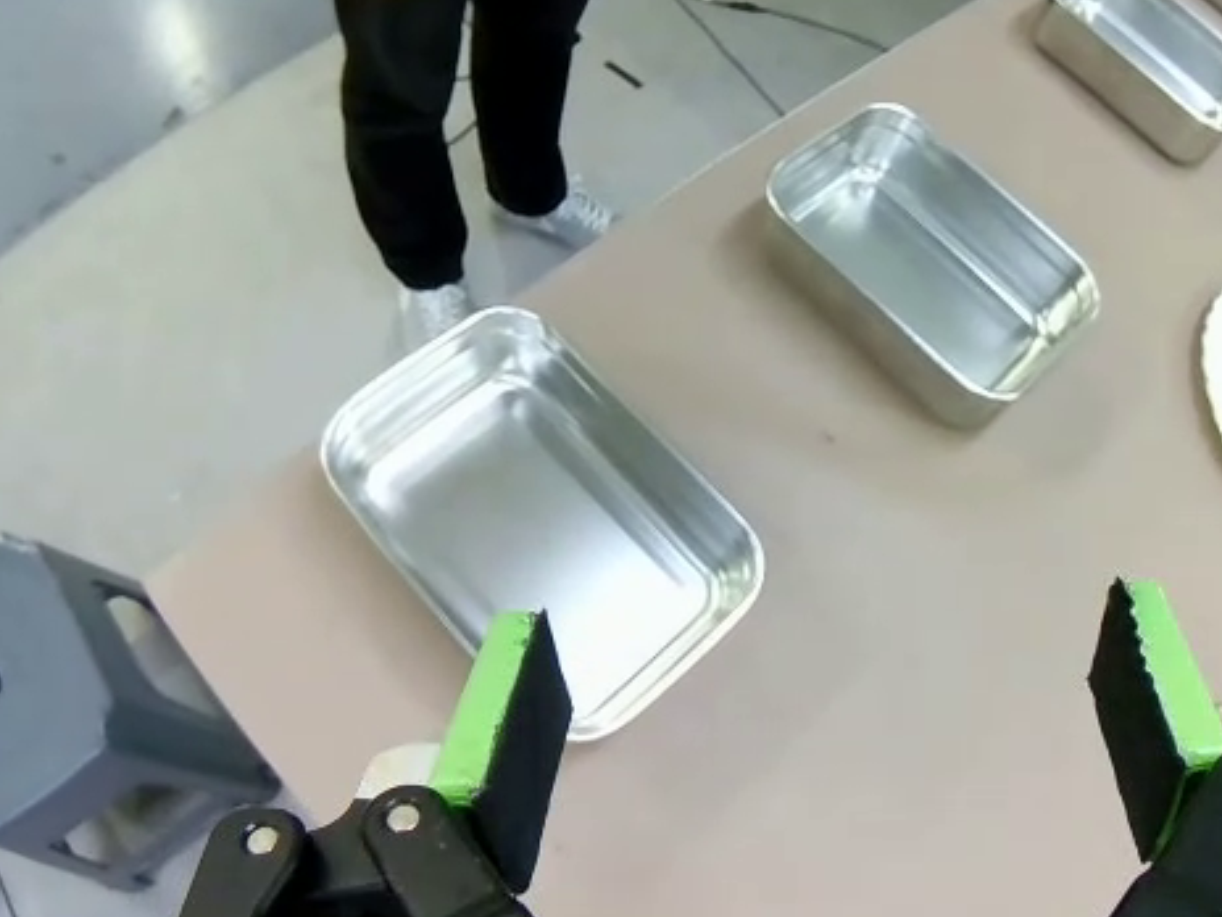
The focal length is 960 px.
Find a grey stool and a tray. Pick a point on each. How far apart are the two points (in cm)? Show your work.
Grey stool: pixel (46, 725), depth ≈ 69.4 cm
Tray: pixel (941, 275), depth ≈ 57.9 cm
Gap in the image plane ≈ 89.4 cm
Depth gap = 69.4 - 57.9 = 11.5 cm
Distance = √(gap in the image plane² + depth gap²) = √(89.4² + 11.5²) = 90.1 cm
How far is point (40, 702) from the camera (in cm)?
70.4
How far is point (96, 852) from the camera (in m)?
0.96
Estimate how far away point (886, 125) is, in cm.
57.3
